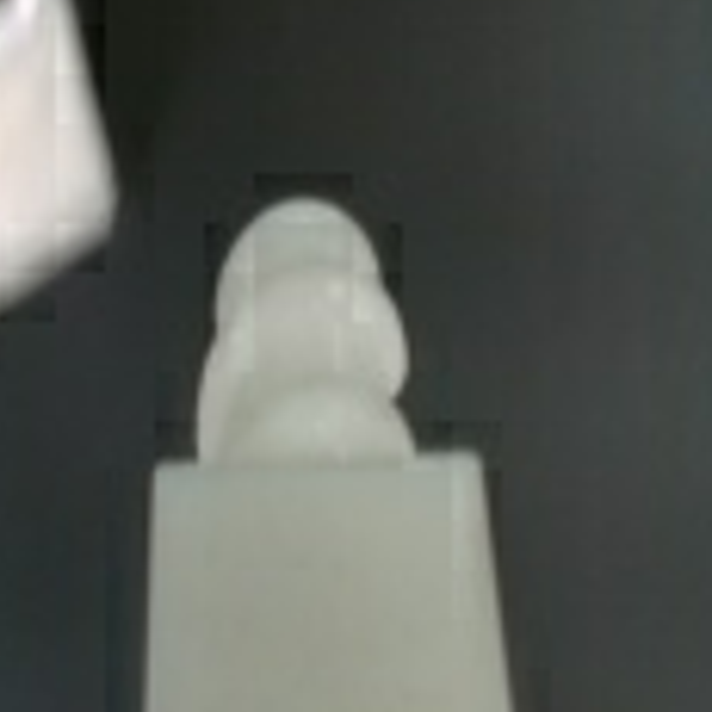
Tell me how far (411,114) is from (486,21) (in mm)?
18

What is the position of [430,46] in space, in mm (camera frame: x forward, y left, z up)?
(193, -14, 33)

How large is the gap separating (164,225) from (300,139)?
1.09 inches

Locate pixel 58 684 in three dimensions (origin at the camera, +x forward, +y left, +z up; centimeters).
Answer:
(17.9, 5.6, -3.5)

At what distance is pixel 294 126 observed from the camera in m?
0.19

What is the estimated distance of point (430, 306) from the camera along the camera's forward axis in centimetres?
19.3

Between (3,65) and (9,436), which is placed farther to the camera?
(9,436)

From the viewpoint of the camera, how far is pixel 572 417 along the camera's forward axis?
19.9 centimetres

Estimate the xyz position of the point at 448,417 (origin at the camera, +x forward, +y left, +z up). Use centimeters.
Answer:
(19.4, -1.8, -0.7)

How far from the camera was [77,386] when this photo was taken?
0.589ft

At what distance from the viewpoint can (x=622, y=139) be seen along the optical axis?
7.90 inches

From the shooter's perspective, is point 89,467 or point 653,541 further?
point 653,541

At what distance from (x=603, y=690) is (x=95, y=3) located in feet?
0.41

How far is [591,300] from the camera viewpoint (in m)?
0.20

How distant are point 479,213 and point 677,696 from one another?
0.07 metres

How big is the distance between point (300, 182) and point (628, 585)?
0.08 meters

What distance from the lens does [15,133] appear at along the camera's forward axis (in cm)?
14.8

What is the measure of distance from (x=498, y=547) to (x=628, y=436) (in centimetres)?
2.9

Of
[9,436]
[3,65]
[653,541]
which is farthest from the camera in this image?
[653,541]

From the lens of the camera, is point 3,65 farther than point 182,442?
No

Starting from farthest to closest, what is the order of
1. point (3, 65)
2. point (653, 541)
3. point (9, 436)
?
point (653, 541), point (9, 436), point (3, 65)

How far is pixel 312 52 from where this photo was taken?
18.9 cm

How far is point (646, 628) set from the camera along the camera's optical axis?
7.94 inches
